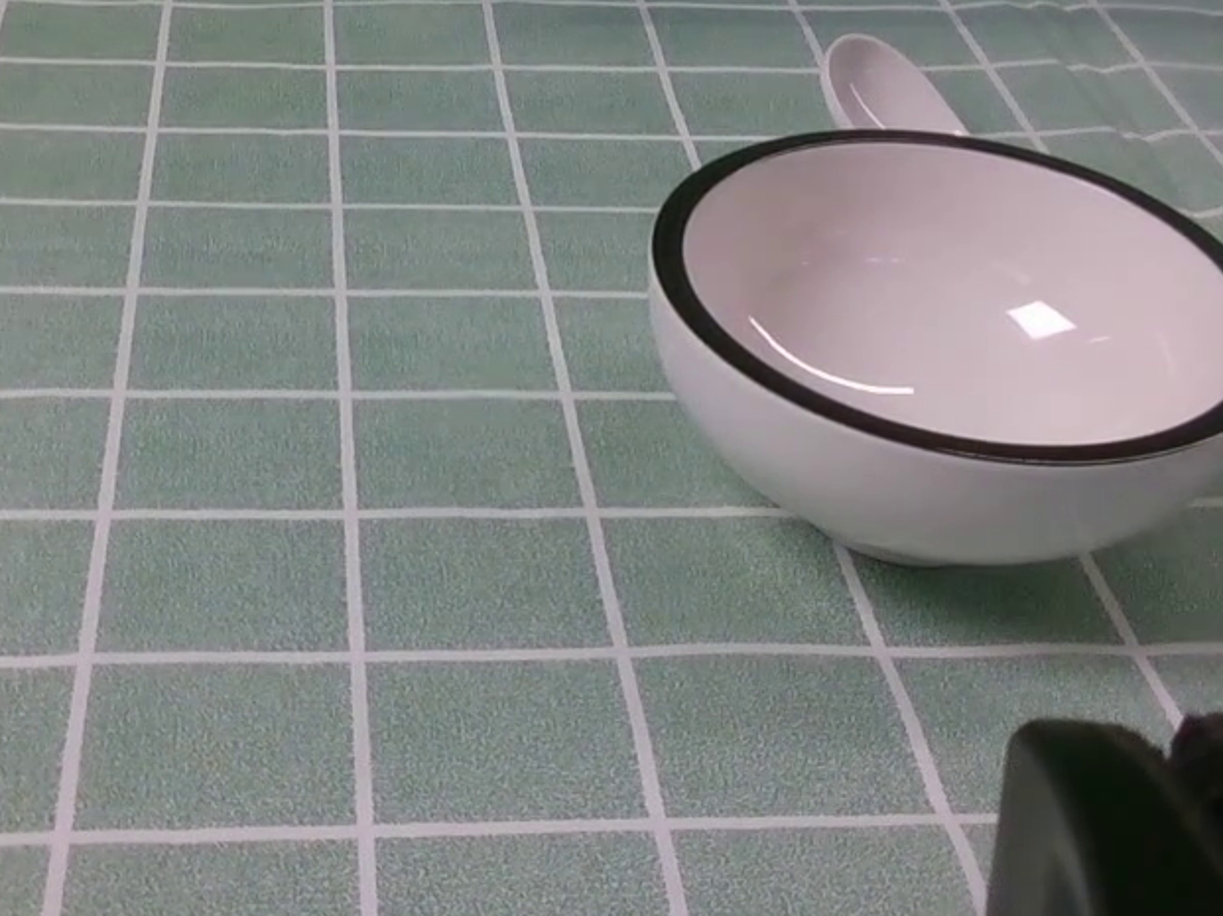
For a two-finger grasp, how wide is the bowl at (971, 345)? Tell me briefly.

From the image, the width of the bowl at (971, 345) is estimated at 114 mm.

